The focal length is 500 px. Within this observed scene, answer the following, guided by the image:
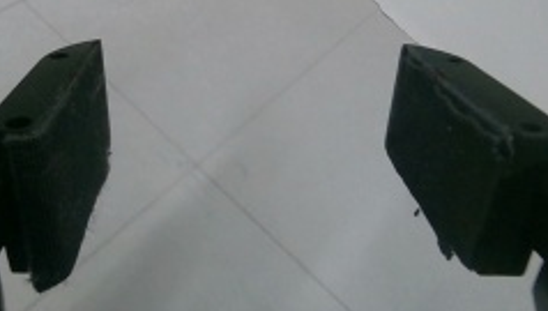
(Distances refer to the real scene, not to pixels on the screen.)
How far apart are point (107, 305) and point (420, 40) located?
0.147 m

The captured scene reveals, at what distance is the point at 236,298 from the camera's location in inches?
5.36

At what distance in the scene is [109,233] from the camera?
0.447ft

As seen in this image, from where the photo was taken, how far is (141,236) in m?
0.138

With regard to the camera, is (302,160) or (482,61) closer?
(302,160)

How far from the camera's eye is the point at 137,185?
0.145 m

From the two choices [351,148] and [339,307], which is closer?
[339,307]

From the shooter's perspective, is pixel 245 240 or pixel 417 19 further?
pixel 417 19

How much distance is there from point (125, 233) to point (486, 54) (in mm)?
151

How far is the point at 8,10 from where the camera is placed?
165mm

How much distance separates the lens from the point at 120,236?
0.448 feet

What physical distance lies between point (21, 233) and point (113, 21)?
0.389 feet

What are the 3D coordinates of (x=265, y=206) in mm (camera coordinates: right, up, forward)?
(-3, -15, 151)

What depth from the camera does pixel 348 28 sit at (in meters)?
0.193

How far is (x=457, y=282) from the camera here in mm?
153

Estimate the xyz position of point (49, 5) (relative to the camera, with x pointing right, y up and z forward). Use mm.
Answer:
(-81, 54, 170)

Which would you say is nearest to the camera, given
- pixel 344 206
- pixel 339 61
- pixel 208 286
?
pixel 208 286

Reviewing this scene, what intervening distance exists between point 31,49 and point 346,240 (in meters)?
0.120

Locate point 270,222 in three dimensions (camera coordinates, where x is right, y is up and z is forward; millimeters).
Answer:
(-1, -19, 149)

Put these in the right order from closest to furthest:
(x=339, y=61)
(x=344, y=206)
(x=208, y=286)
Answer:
1. (x=208, y=286)
2. (x=344, y=206)
3. (x=339, y=61)

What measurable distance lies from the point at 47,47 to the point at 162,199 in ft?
0.225

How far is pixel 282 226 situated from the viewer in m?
0.149

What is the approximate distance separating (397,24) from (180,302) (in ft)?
0.438
